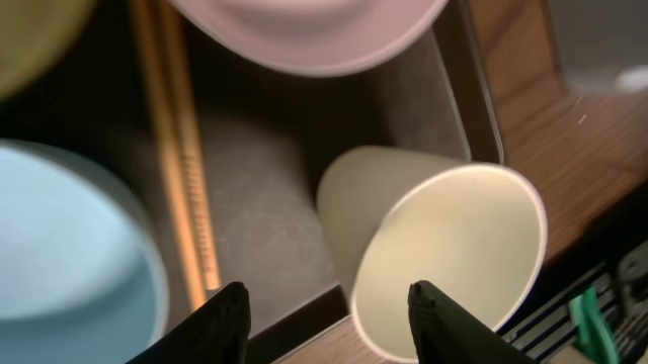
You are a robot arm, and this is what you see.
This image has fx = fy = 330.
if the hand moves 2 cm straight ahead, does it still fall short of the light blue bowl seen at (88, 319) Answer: yes
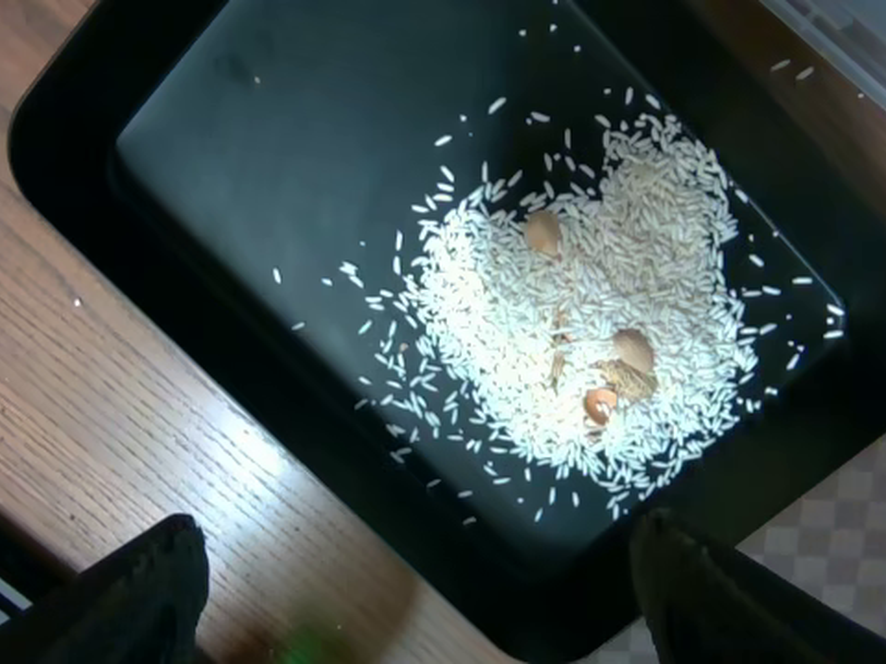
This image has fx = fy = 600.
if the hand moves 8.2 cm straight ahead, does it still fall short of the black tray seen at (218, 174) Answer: yes
